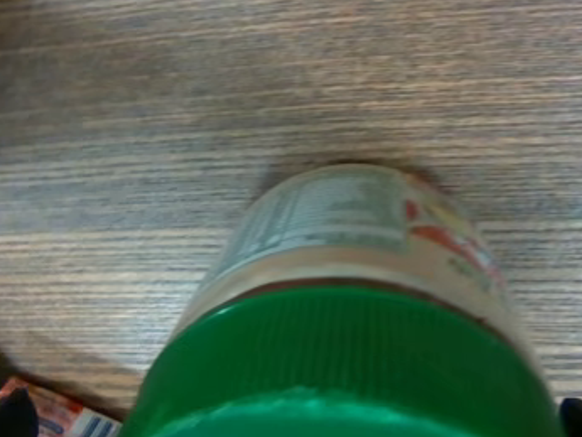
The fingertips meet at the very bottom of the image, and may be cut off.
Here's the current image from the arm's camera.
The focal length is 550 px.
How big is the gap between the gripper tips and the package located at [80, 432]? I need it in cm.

~9.4 centimetres

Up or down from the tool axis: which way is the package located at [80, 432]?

Down

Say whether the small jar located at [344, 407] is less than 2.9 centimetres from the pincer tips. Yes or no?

No

